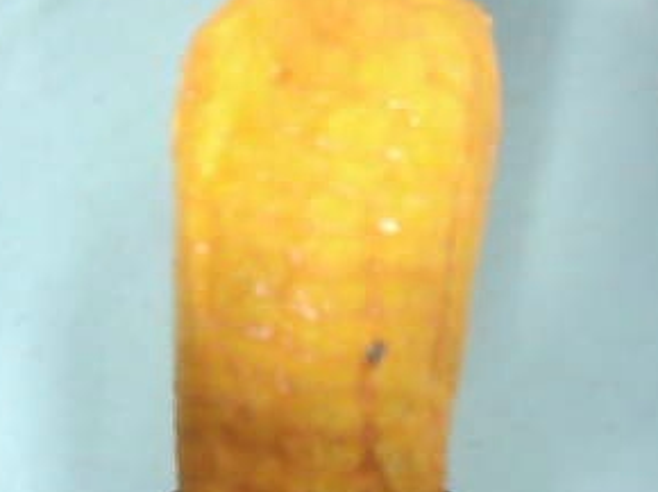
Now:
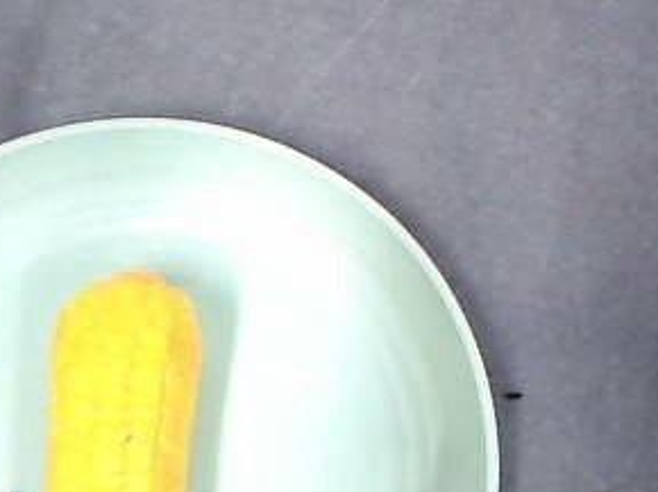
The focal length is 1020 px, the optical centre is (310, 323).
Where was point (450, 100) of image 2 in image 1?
out of view
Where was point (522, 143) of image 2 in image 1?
out of view
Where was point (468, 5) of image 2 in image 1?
out of view
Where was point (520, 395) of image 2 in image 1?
out of view
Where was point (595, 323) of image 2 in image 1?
out of view
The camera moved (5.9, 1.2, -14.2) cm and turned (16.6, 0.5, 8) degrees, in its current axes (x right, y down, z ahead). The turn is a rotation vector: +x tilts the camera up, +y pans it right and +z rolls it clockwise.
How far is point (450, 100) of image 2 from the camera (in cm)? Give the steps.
In image 1: out of view, so can't triangulate
Depth by eye ≈ 33.7 cm
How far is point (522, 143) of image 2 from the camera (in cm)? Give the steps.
In image 1: out of view, so can't triangulate
Depth by eye ≈ 33.2 cm
